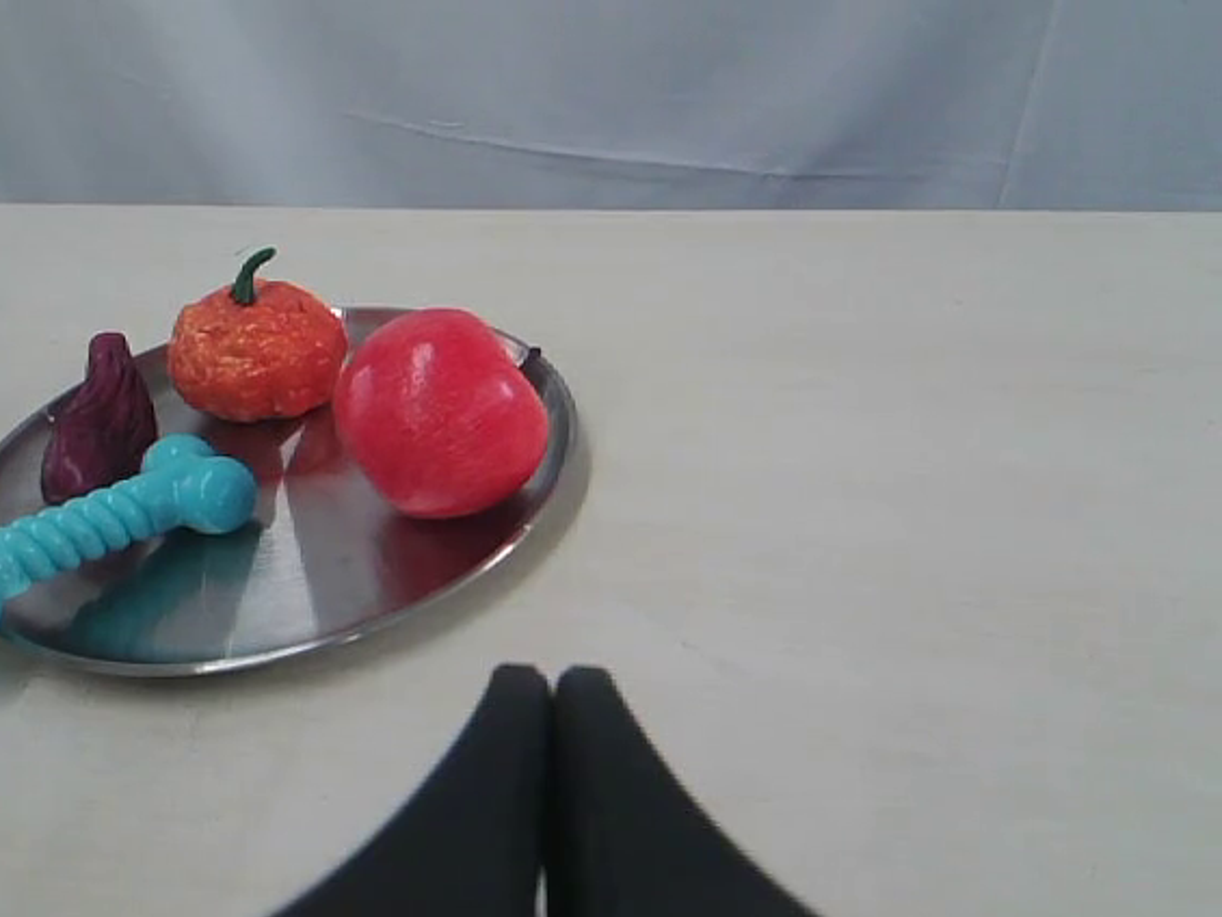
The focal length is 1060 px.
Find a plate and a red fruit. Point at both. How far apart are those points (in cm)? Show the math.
Plate: pixel (329, 567), depth ≈ 40.7 cm
Red fruit: pixel (440, 416), depth ≈ 38.5 cm
Difference in the image plane ≈ 7.2 cm
Depth difference = 40.7 - 38.5 = 2.2 cm
Total distance = √(difference in the image plane² + depth difference²) = √(7.2² + 2.2²) = 7.5 cm
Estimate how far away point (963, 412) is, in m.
0.457
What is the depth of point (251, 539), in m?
0.426
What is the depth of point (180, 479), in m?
0.426
